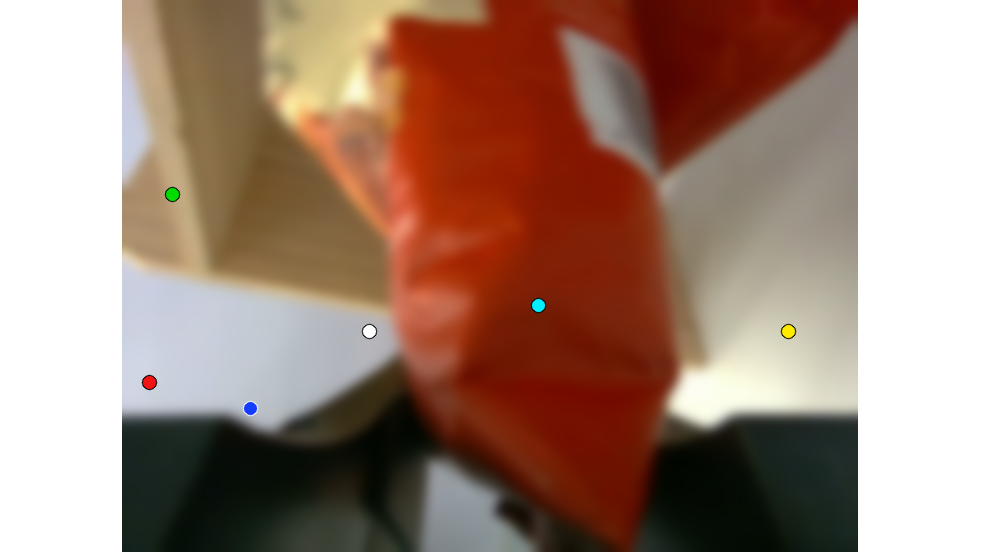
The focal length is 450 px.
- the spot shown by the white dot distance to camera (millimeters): 570
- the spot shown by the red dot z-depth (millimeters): 528
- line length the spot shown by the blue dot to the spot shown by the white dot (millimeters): 181
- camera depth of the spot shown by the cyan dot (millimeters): 66
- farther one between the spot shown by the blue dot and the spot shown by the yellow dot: spot shown by the blue dot
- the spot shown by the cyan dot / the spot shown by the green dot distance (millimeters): 241
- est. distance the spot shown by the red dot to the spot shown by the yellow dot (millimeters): 670
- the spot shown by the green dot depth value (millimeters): 229
